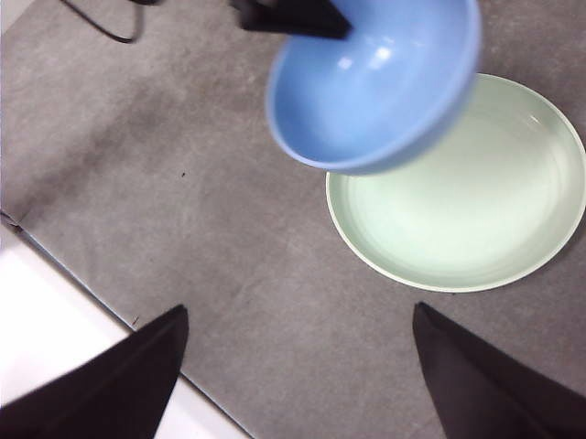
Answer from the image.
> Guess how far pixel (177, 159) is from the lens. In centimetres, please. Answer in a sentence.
Pixel (177, 159) lies at roughly 46.0 centimetres from the camera.
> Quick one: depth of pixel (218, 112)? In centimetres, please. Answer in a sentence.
The estimated depth of pixel (218, 112) from the camera is 46.9 centimetres.
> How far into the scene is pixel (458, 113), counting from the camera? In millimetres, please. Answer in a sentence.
From the viewpoint of this photo, pixel (458, 113) is 231 millimetres away.
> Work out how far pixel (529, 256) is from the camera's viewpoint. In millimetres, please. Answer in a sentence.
The distance between the lens and pixel (529, 256) is 307 millimetres.
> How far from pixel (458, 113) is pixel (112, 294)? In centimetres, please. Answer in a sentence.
The actual distance between pixel (112, 294) and pixel (458, 113) is close to 35.8 centimetres.
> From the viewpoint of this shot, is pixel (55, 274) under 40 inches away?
Yes
